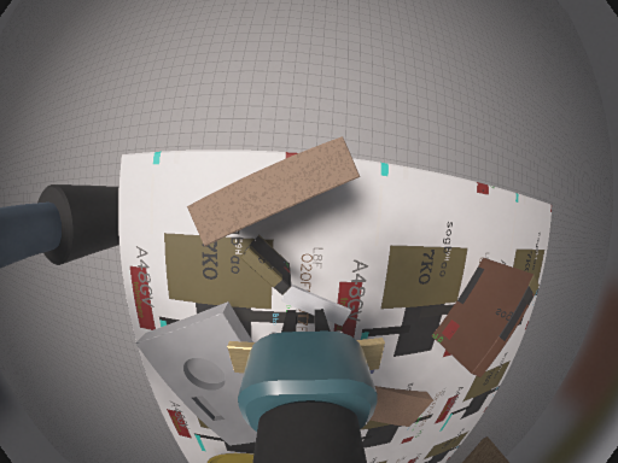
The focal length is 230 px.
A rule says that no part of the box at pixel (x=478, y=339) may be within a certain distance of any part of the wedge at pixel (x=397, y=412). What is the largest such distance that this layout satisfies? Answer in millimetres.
78 millimetres.
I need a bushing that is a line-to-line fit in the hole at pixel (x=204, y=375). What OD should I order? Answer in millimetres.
43 millimetres.
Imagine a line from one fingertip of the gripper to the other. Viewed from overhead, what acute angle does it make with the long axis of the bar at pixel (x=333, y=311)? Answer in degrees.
28°.
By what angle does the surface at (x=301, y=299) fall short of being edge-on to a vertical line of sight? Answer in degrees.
89°.
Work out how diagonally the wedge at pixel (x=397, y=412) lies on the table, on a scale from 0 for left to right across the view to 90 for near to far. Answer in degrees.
25°.
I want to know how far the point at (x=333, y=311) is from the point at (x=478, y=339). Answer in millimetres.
145 millimetres.
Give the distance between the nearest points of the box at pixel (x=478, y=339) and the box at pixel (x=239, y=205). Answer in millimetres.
187 millimetres.
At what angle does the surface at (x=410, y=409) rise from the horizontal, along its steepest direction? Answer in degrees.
10°.
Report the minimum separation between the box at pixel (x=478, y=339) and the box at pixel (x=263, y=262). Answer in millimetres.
181 millimetres.
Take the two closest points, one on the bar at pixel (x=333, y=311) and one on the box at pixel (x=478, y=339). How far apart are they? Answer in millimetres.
112 millimetres.
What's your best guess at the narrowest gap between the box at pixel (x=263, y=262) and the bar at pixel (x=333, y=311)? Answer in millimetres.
13 millimetres.
